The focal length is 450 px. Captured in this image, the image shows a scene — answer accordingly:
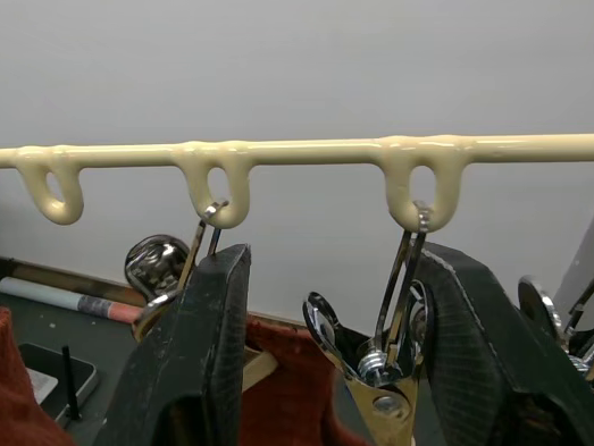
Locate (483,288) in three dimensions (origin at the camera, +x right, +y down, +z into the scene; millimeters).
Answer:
(32, 11, 76)

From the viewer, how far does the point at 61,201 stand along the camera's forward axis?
0.124m

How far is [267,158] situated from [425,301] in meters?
0.044

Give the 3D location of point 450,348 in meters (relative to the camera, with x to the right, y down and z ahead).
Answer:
(0.027, 0.022, 0.078)

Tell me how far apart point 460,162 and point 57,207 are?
10.7 centimetres

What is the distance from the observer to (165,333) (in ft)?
0.224

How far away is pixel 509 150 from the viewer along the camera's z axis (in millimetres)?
85

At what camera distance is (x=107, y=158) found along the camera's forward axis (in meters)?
0.099

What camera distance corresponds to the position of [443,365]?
80 millimetres

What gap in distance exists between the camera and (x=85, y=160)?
101 mm

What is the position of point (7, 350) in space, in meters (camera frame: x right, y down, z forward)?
(-0.108, 0.048, 0.163)

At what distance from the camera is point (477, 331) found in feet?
0.224

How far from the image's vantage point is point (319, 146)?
91 millimetres

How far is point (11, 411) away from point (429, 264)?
0.494 ft

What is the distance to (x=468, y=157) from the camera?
8.7 cm
